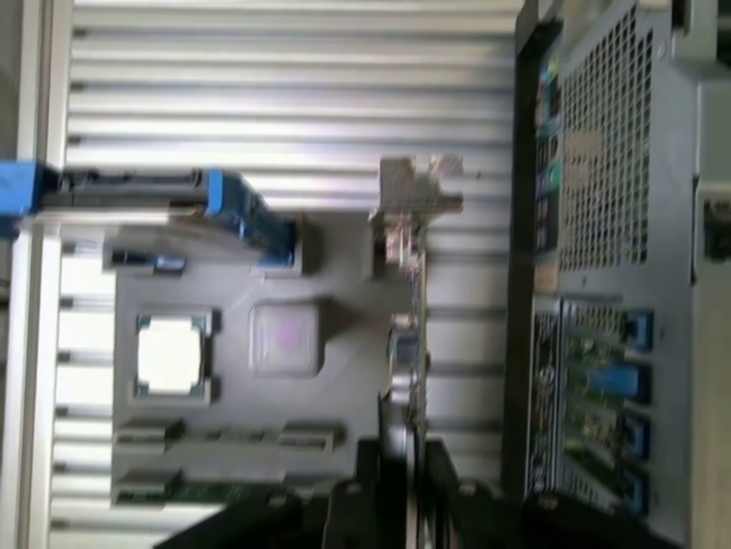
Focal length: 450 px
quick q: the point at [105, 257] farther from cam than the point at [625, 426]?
yes
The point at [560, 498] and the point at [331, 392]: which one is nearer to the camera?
point at [560, 498]
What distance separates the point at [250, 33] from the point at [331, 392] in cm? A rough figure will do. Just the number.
26
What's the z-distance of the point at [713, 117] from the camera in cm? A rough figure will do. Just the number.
14
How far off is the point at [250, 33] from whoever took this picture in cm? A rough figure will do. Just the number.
32
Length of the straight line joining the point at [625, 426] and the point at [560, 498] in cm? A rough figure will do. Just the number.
10
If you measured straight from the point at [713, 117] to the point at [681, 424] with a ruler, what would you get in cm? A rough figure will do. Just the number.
10
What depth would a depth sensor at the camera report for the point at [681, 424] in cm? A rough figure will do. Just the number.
15
